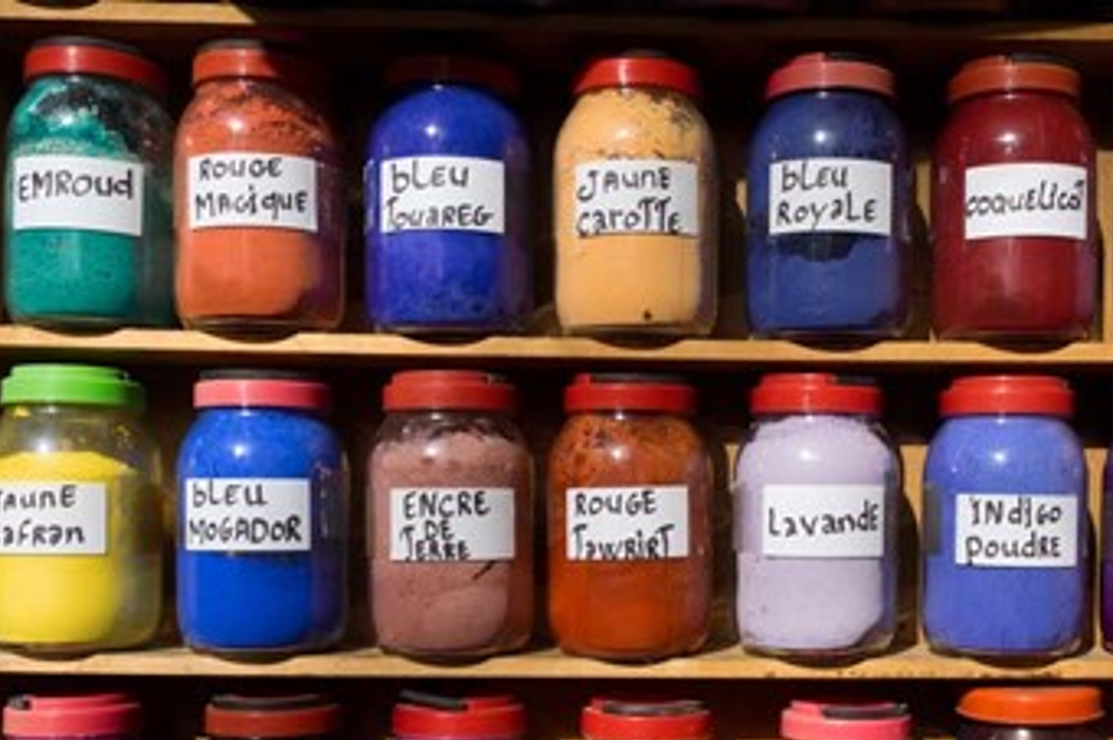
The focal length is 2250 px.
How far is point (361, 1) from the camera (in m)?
1.40
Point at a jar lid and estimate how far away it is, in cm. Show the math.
Position in the image: (1032, 705)
Opposite edges: (957, 705), (1101, 702)
Size in pixels = √((1101 − 957)² + (705 − 702)²) = 144 px
Real size ≈ 8.9 cm
Depth = focal length × real size ÷ size in pixels = 2250 × 8.9 ÷ 144 = 139.1 cm
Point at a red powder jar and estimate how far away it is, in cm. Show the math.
Position in the image: (1016, 204)
Opposite edges: (1013, 57), (1016, 338)
Size in pixels = √((1016 − 1013)² + (338 − 57)²) = 281 px
Real size ≈ 17.4 cm
Depth = focal length × real size ÷ size in pixels = 2250 × 17.4 ÷ 281 = 139.3 cm
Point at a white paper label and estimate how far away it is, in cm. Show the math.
Position in the image: (76, 194)
Opposite edges: (14, 188), (142, 198)
Size in pixels = √((142 − 14)² + (198 − 188)²) = 128 px
Real size ≈ 7.8 cm
Depth = focal length × real size ÷ size in pixels = 2250 × 7.8 ÷ 128 = 137.1 cm
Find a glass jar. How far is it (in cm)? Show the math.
Position in the image: (256, 194)
Opposite edges: (247, 40), (266, 329)
Size in pixels = √((266 − 247)² + (329 − 40)²) = 290 px
Real size ≈ 17.6 cm
Depth = focal length × real size ÷ size in pixels = 2250 × 17.6 ÷ 290 = 136.6 cm
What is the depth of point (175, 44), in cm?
143.9
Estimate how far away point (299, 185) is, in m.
1.38
